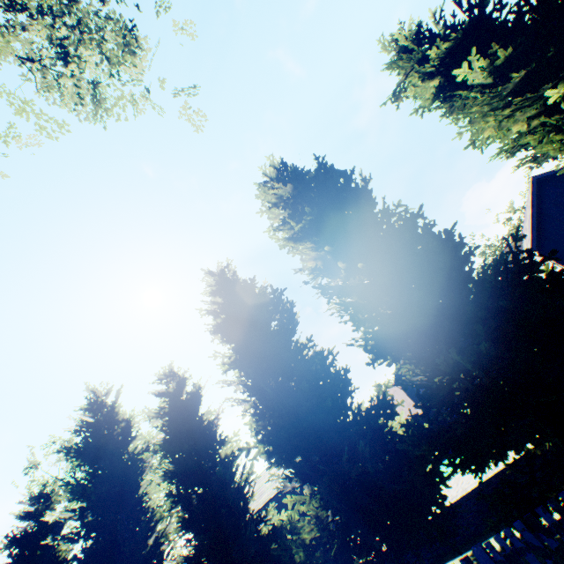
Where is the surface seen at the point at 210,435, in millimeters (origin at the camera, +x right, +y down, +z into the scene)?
(-2790, 5973, 10953)

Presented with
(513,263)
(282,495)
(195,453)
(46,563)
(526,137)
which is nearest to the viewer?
(513,263)

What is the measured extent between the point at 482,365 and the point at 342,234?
171 inches

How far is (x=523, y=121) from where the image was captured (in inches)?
288

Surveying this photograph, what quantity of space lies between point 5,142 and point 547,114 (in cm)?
1813

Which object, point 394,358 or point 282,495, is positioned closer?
point 394,358

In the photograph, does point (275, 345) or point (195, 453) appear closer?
point (275, 345)

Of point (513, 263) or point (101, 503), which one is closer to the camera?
point (513, 263)

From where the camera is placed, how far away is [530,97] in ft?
22.2

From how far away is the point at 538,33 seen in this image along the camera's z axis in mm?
7402

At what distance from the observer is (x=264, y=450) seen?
27.4ft

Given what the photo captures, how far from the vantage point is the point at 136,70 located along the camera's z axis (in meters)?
8.40

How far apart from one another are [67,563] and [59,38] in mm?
22626

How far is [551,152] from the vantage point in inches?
259

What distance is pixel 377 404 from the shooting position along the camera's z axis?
8.26 metres

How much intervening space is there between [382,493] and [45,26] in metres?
16.0

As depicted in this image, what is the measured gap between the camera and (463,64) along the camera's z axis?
25.1 ft

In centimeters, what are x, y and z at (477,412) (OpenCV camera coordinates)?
(360, 241, 520)

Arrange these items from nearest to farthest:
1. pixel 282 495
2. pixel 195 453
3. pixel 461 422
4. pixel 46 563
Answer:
pixel 461 422
pixel 195 453
pixel 46 563
pixel 282 495

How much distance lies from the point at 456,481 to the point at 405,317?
1213cm

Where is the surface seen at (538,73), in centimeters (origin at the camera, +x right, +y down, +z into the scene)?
(621, -504, 682)

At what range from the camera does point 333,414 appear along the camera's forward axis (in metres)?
7.91

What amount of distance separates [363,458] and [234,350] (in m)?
5.05
